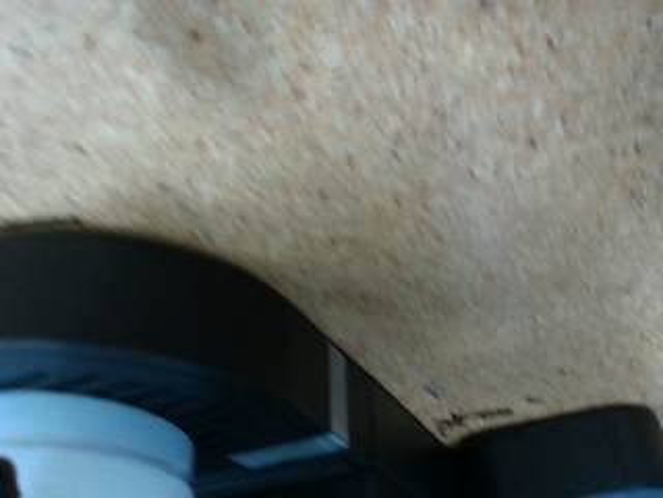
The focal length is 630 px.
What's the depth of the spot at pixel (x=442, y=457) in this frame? Estimated at 245 mm.
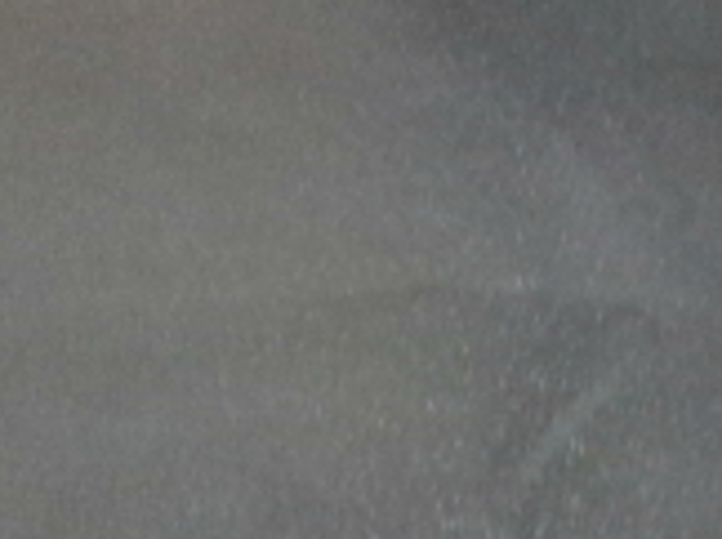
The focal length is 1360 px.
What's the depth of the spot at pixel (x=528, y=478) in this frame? Estimated at 212 mm.
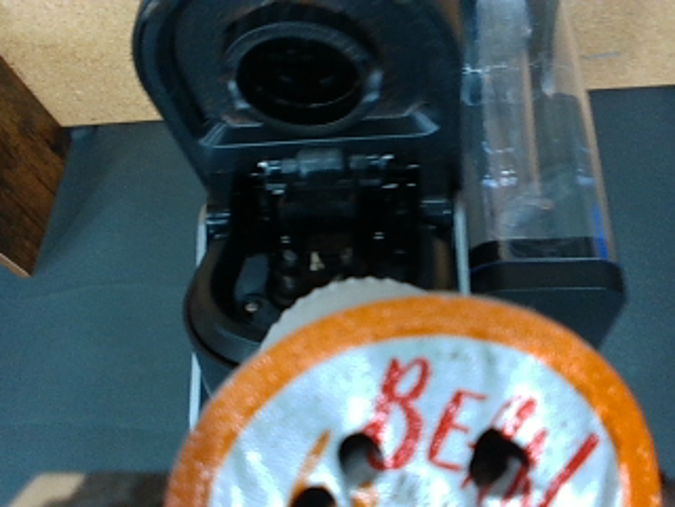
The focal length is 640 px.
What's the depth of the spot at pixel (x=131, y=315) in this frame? Estimated at 578 mm.
